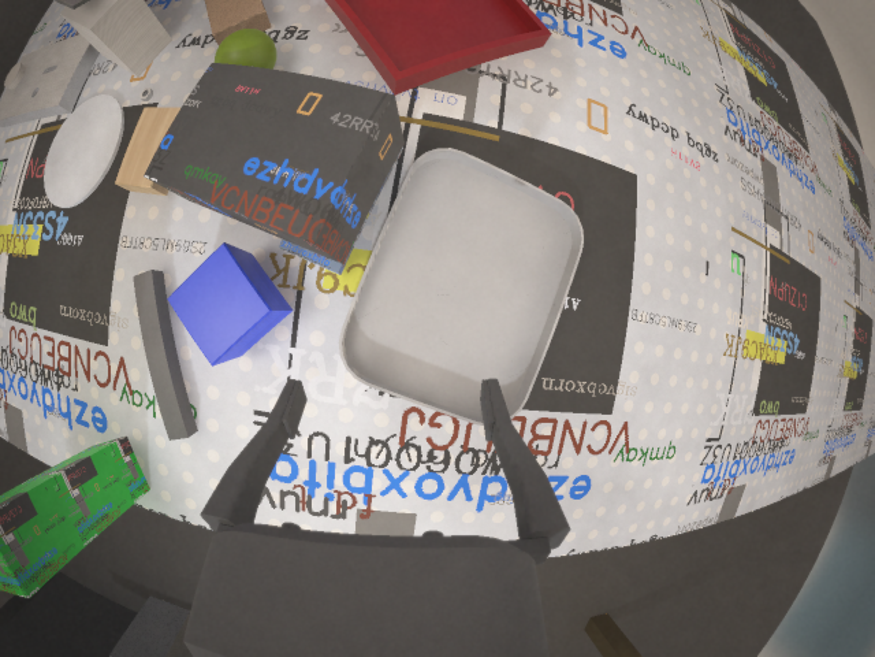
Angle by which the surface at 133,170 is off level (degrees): 0°
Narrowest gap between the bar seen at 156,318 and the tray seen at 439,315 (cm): 11.2 cm
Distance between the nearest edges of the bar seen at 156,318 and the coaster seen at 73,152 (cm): 9.6 cm
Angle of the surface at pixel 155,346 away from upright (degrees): 89°
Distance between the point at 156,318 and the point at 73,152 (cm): 18.3 cm
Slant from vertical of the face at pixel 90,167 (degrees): 90°
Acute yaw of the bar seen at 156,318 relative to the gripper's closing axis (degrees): 79°
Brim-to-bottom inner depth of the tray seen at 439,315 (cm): 1.3 cm
